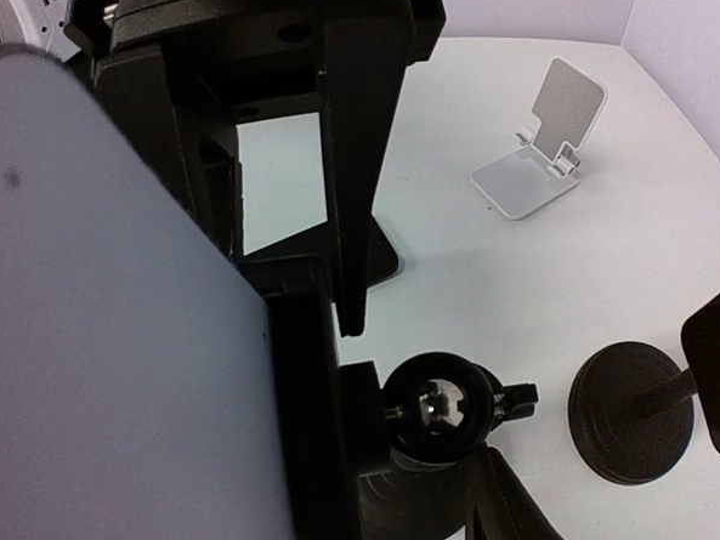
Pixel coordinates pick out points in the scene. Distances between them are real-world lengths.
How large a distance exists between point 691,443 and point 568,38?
2.105 ft

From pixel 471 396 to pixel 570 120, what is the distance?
324 mm

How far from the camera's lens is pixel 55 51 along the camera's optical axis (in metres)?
0.29

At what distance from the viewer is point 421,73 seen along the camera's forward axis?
1.629 feet

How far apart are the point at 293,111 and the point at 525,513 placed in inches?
5.10

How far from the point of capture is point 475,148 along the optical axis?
0.41 m

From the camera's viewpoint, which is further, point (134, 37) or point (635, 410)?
point (635, 410)

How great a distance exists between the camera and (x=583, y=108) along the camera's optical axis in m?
0.30

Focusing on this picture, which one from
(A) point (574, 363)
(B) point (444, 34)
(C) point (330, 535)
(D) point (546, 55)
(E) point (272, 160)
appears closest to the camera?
(C) point (330, 535)

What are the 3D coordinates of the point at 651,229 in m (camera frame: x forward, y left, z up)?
(0.349, -0.293, 0.040)

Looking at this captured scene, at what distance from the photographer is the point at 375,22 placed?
0.08 metres

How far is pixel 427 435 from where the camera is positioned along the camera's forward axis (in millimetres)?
87

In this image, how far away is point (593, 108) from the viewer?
29.4 cm

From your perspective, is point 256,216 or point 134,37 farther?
point 256,216

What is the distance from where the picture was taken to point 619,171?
39.2 centimetres

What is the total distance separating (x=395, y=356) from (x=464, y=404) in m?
0.21

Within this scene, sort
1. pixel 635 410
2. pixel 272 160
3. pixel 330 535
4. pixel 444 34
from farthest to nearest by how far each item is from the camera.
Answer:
pixel 444 34 → pixel 272 160 → pixel 635 410 → pixel 330 535

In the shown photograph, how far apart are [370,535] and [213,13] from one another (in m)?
0.28

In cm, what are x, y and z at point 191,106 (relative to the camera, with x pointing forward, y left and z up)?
(9.2, 4.2, 4.0)

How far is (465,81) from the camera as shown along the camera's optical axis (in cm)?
48.4

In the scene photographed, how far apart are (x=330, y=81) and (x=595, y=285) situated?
12.73 inches

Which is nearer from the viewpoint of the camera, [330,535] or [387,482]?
[330,535]

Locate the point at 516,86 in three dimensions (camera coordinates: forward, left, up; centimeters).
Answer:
(47.7, -20.2, 23.6)
